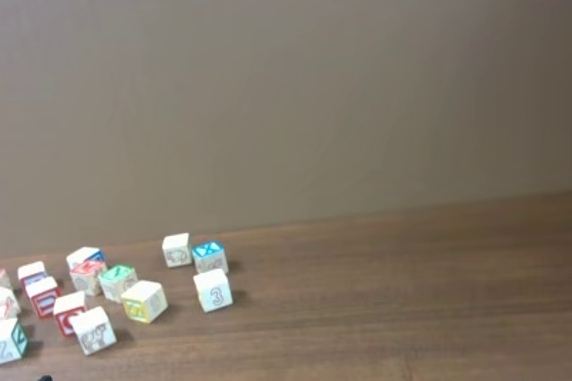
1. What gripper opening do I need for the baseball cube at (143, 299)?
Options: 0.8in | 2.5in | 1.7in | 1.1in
1.7in
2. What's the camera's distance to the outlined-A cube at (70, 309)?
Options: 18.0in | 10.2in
18.0in
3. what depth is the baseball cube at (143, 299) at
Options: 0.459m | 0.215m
0.459m
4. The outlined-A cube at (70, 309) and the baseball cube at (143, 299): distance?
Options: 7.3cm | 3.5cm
7.3cm
